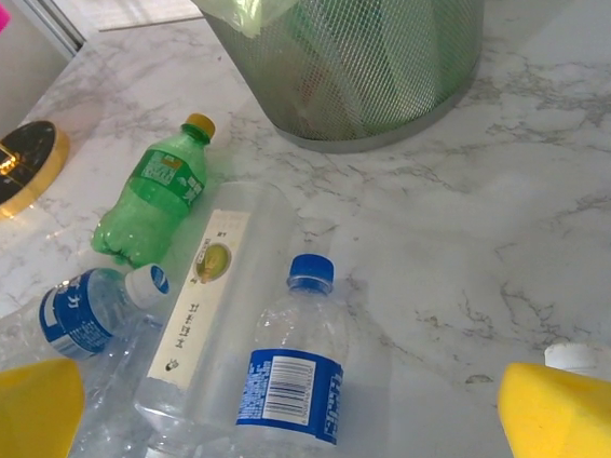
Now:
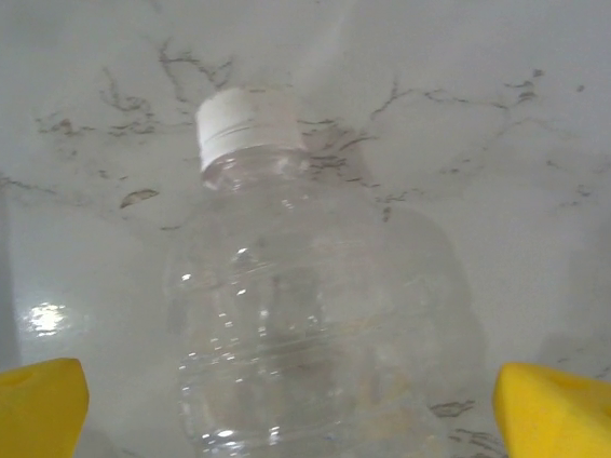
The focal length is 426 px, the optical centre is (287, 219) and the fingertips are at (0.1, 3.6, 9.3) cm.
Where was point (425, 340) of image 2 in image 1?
out of view
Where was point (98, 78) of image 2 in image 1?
[458, 295]
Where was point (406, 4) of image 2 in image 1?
out of view
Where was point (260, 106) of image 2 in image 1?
[600, 360]
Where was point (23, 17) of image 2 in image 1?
[414, 248]
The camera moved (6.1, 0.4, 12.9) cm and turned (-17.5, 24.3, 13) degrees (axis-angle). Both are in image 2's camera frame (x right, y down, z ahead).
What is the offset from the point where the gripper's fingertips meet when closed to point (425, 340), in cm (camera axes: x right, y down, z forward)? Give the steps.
In image 1: out of view, so can't triangulate
Depth by eye ≈ 14.3 cm
Right of the camera = (x − centre x) × depth ÷ focal length = (425 − 287) × 14.3 ÷ 426 = 4.6 cm
Down from the camera = (y − centre y) × depth ÷ focal length = (340 − 219) × 14.3 ÷ 426 = 4.1 cm
From the fingertips = (right, down, depth) − fingertips = (4.6, 4.1, 14.3) − (0.1, 3.6, 9.3) = (4.5, 0.5, 5.0) cm
Between the fingers? no
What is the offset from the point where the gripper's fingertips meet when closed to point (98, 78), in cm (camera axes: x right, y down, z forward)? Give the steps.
In image 1: (458, 295)
Lens distortion: small
With the camera's turn undone = (458, 295) rotated by (17.5, -24.3, -13) degrees = (266, 144)
Parallax in x = 266 − 98 = 168 px
Pixels from centre = 266 − 287 = -21 px
Depth = (focal length × move right − pixels from centre × move ahead) ÷ parallax = (426 × 6.1 − (-21) × 12.9) ÷ 168 = (2598.6 − (-270.9)) ÷ 168 = 2869.5 ÷ 168 = 17.1 cm
Right of the camera = (x − centre x) × depth ÷ focal length = (98 − 287) × 17.1 ÷ 426 = -7.6 cm
Down from the camera = (y − centre y) × depth ÷ focal length = (78 − 219) × 17.1 ÷ 426 = -5.7 cm
From the fingertips = (right, down, depth) − fingertips = (-7.6, -5.7, 17.1) − (0.1, 3.6, 9.3) = (-7.7, -9.3, 7.8) cm
Between the fingers? no
